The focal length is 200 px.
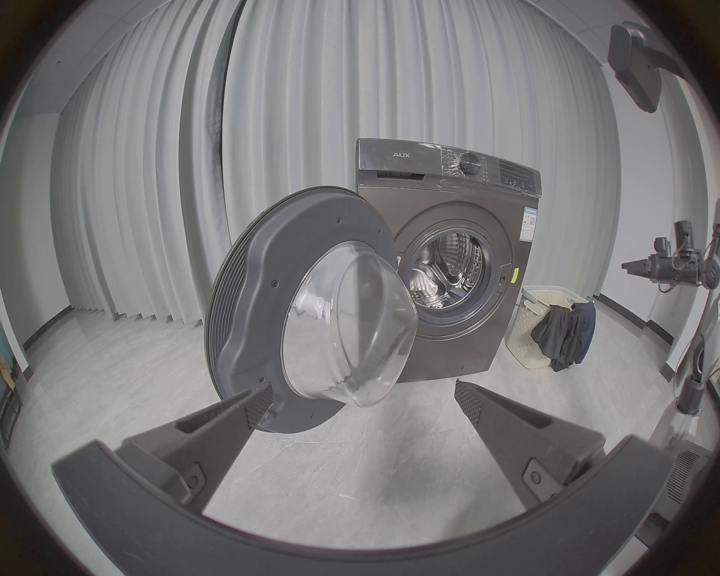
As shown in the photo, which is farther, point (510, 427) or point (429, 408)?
point (429, 408)

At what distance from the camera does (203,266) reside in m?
0.95

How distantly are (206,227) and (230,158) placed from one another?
1.296 ft

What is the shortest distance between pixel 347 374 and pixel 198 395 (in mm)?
835

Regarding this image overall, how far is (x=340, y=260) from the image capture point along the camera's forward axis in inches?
10.77

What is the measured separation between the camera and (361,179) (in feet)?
1.46

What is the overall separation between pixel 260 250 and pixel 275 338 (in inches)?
4.14

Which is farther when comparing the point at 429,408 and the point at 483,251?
the point at 429,408

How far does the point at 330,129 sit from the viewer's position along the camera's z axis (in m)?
0.79

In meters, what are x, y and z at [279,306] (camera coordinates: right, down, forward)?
(-0.094, 0.022, 0.215)

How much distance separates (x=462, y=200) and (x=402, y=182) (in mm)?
174

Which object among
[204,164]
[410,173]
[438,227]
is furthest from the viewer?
[204,164]

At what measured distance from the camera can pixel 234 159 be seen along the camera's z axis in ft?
2.54

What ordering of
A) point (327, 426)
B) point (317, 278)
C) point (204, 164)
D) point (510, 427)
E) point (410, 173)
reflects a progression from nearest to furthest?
point (510, 427) → point (317, 278) → point (410, 173) → point (327, 426) → point (204, 164)

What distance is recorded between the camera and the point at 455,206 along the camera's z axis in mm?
480

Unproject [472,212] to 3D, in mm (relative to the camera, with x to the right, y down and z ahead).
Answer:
(319, -214, 486)

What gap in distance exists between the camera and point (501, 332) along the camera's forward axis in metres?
0.66

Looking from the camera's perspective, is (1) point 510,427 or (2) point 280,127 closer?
(1) point 510,427

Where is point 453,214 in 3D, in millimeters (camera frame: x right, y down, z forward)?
(262, -203, 492)

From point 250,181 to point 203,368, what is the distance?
37.87 inches

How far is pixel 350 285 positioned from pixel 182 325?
144.3cm

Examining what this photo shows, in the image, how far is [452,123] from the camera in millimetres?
775

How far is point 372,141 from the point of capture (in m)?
0.41
